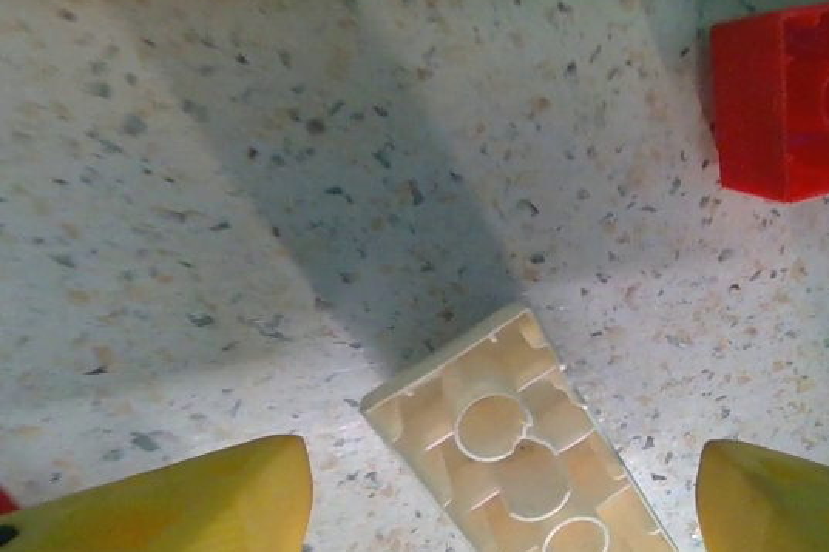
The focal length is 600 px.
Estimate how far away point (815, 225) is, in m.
0.133
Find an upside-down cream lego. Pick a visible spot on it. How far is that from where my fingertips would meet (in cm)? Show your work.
Where the fingertips would meet: pixel (502, 470), depth ≈ 9.3 cm
Upside-down cream lego: pixel (517, 460), depth ≈ 10.6 cm
Ahead = object depth - fingertip depth = 10.6 - 9.3 = 1.3 cm
Right of the fingertips ≈ 0.3 cm
Down from the fingertips ≈ 0.3 cm
Distance = √(ahead² + right² + down²) = √(1.3² + 0.3² + 0.3²) = 1.4 cm
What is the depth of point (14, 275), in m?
0.100
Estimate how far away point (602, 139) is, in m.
0.117
